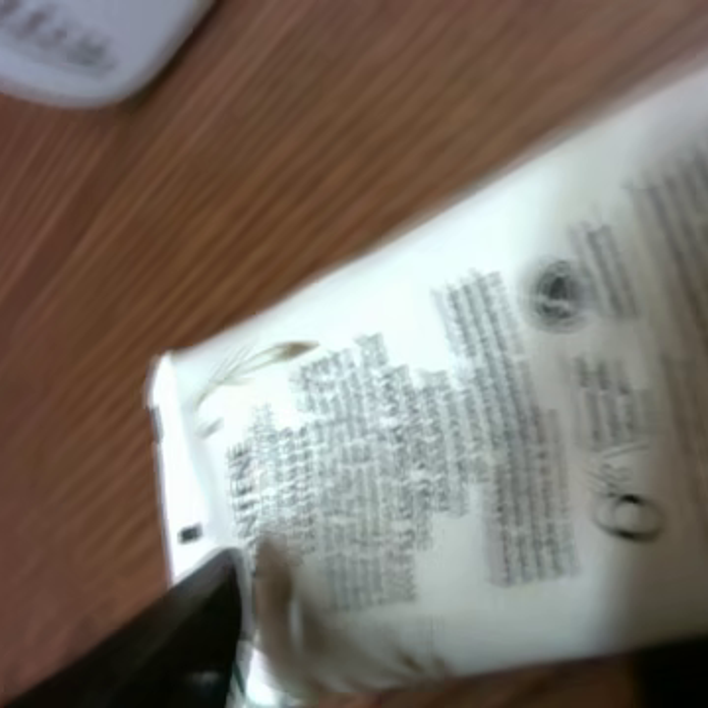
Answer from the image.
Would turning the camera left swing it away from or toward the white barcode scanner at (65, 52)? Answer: Toward.
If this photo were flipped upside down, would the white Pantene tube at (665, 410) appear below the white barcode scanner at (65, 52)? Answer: No.
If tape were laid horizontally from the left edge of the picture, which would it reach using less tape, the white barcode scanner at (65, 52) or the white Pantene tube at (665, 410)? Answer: The white barcode scanner.
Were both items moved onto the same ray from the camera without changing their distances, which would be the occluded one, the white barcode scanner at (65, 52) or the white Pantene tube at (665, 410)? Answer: The white barcode scanner.
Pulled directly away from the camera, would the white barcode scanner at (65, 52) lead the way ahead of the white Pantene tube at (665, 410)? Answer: Yes.
